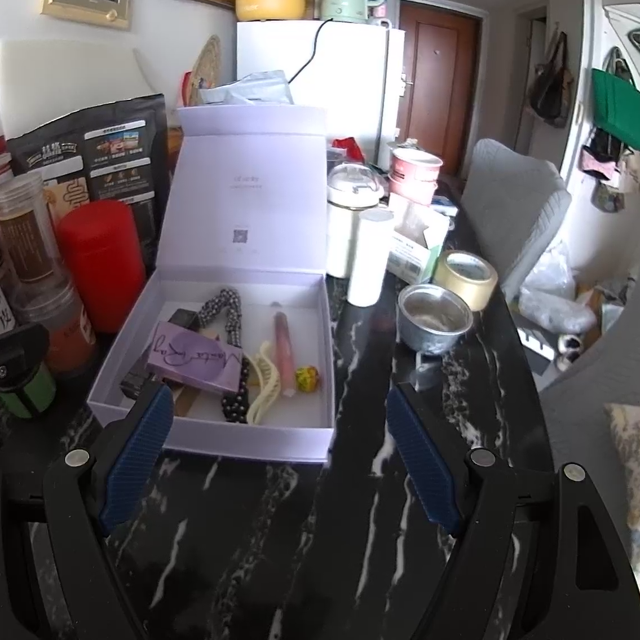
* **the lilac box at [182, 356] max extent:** 9 cm.
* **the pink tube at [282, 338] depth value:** 39 cm.
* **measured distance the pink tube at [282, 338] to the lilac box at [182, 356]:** 13 cm.
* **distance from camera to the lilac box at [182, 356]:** 31 cm.
